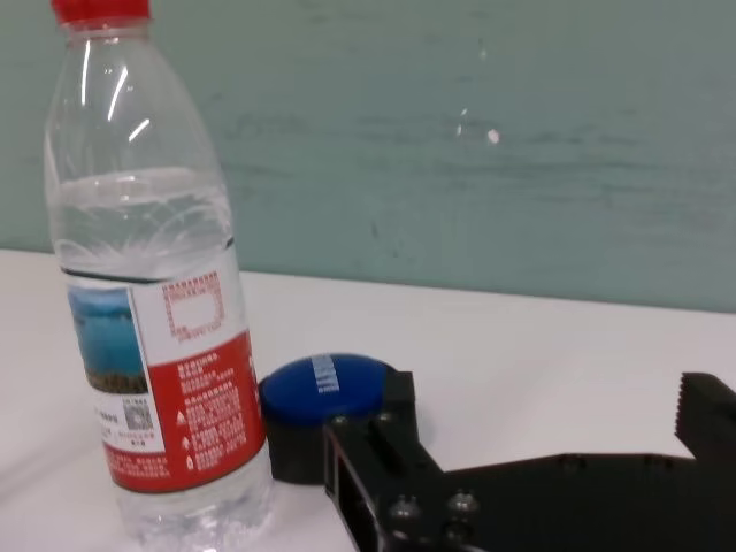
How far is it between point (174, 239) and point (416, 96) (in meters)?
0.325

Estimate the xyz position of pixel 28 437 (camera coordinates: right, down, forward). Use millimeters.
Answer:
(-198, 86, 396)

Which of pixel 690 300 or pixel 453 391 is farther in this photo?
pixel 690 300

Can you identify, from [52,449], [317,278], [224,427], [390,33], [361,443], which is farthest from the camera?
[317,278]

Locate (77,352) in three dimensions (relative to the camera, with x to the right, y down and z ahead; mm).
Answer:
(-219, 49, 510)

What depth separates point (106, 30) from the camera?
238mm

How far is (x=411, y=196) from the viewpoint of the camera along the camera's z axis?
0.559 metres

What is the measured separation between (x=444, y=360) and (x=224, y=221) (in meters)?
0.220

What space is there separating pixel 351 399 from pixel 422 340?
15.6 cm

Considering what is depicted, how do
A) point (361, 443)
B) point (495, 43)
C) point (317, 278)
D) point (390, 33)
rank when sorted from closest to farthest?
point (361, 443) → point (495, 43) → point (390, 33) → point (317, 278)

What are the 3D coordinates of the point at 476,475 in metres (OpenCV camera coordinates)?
(0.016, 0.032, 0.117)

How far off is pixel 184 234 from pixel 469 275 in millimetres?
343

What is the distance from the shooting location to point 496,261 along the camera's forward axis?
1.790 ft

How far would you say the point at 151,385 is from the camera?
0.254 m

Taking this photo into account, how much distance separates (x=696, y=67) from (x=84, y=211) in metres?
0.377

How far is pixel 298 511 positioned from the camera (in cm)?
31.2

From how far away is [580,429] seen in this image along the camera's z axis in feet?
1.175

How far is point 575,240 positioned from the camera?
51.2cm

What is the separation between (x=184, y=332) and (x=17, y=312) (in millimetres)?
429

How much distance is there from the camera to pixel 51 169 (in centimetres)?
24.6

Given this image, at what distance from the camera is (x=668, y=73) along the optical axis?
44.7cm

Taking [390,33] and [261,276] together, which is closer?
[390,33]

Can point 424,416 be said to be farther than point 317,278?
No
